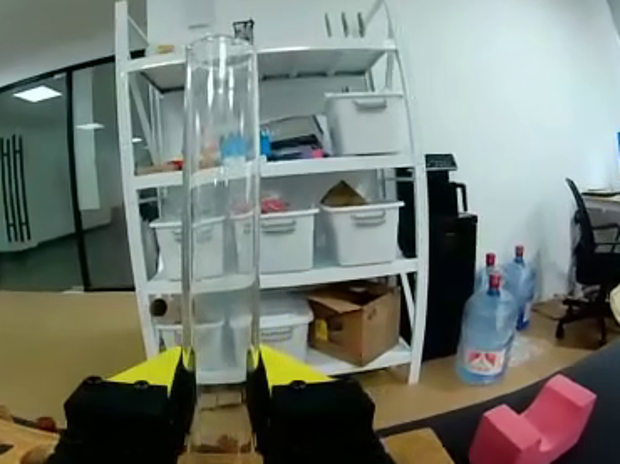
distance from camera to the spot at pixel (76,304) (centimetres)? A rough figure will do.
Estimated at 256 centimetres.
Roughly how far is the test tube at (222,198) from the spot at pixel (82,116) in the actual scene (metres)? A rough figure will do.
I'd say 3.57 metres.
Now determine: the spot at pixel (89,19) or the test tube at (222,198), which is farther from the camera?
I think the spot at pixel (89,19).
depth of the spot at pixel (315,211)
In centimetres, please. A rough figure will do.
It's about 129 centimetres away.
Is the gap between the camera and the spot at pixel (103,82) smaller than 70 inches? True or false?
false
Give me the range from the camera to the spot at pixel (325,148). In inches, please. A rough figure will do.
58 inches or so.
